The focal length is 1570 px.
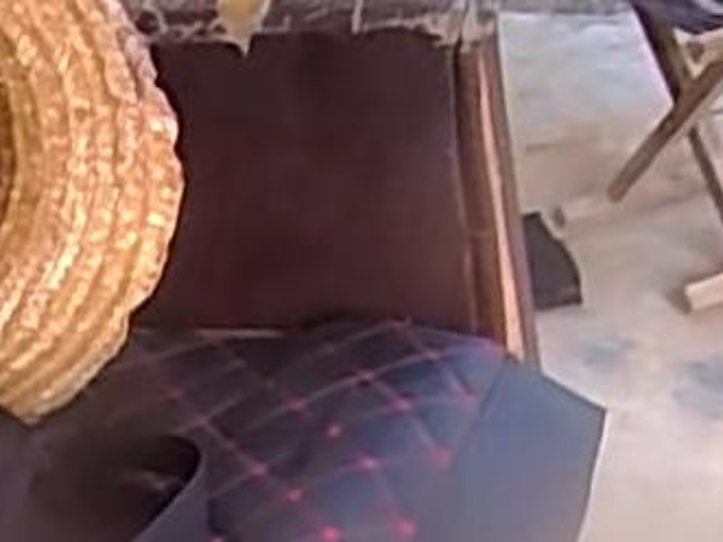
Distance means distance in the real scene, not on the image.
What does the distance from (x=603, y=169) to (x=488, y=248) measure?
3.570ft

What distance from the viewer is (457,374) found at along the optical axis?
34.73 inches

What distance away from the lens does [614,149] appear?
6.487ft

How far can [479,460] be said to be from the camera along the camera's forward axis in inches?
32.88

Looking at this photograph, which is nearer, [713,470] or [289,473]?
[289,473]

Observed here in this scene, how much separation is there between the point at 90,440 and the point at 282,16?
10.44 inches

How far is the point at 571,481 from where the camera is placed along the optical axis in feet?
2.75

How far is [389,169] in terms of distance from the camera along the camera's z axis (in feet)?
3.10

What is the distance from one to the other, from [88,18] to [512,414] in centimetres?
31.8

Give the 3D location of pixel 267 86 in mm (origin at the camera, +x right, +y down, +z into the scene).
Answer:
(-56, -110, 937)

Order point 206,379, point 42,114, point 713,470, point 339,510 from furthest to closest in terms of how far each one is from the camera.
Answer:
point 713,470 > point 206,379 > point 42,114 > point 339,510

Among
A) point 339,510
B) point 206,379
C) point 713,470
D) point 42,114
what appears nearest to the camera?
point 339,510

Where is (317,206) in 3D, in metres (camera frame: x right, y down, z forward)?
(-0.027, -0.040, 0.969)

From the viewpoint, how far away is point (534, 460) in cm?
84.5

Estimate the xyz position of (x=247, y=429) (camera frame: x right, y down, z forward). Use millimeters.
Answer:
(-61, 86, 854)

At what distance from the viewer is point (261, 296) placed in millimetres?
994

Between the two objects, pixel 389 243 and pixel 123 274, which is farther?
pixel 389 243

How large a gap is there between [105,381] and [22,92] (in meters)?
0.20

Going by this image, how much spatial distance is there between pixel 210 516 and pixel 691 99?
94.3 centimetres

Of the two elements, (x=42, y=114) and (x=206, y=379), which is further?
(x=206, y=379)

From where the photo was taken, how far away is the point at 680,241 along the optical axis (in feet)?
5.58

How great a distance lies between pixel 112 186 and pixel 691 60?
2.664ft

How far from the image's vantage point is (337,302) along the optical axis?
0.98 m
